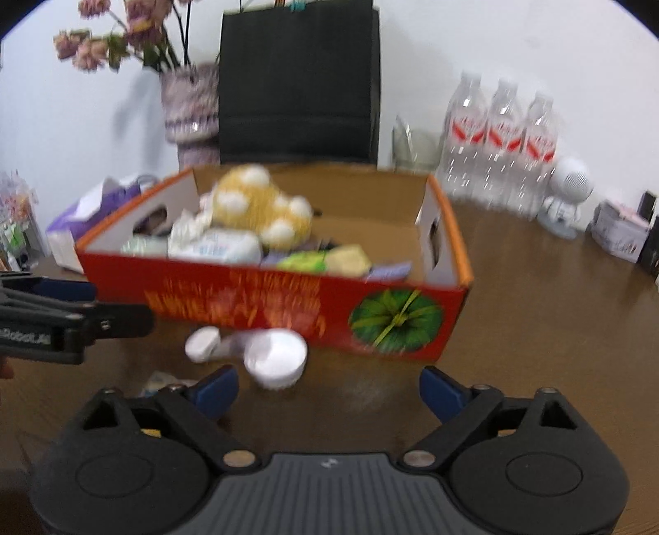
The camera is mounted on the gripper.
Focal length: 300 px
> Give me the depth of the spot at pixel 336,145. (Unit: inches)
Somewhere near 16.0 inches.
> The spot at pixel 234,461 vs the spot at pixel 545,294: is the first one farther from the camera? (Y/N)
N
> Farther one, the spot at pixel 314,336 or the spot at pixel 441,319?
It would be the spot at pixel 314,336.
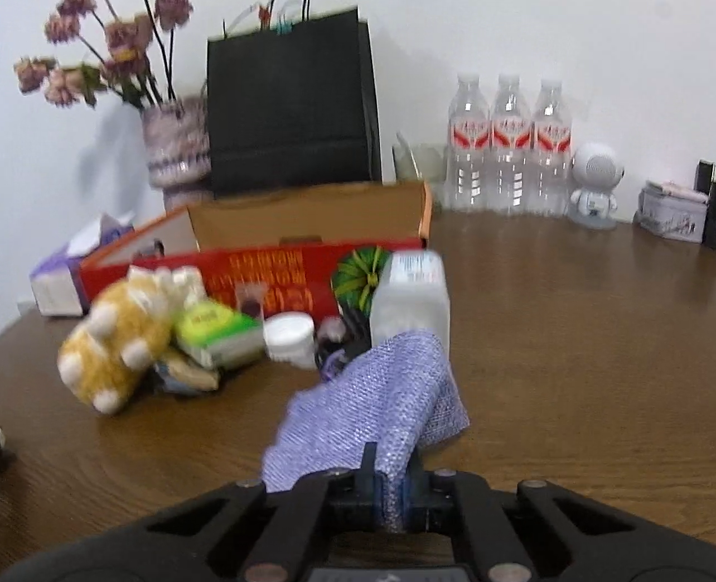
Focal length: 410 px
> Give me the depth of the spot at pixel 146,293. (Unit: inches)
Somewhere near 9.1 inches.
> The spot at pixel 458,303 vs the spot at pixel 150,148: is the first one farther from the camera? (Y/N)
N
> Farther one, the spot at pixel 93,291 or the spot at pixel 273,217?
It would be the spot at pixel 273,217.
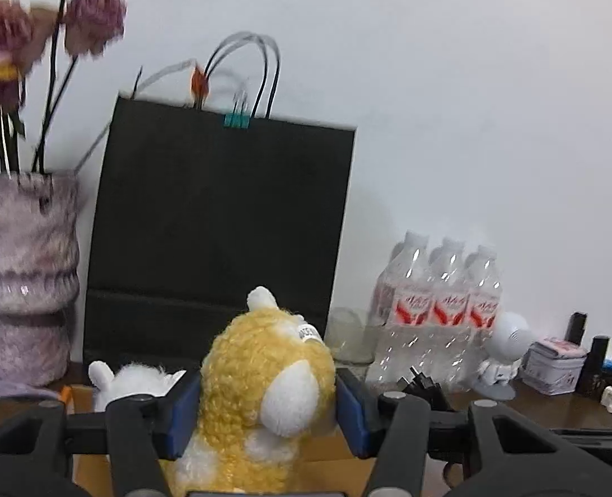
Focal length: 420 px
> Give me the depth of the spot at pixel 414,277. (Unit: inches)
Somewhere near 21.6 inches.
> The spot at pixel 241,404 vs the spot at pixel 415,169: is the first one farther from the camera? (Y/N)
N
> Farther one, the spot at pixel 599,273 or the spot at pixel 56,290?
It would be the spot at pixel 599,273.
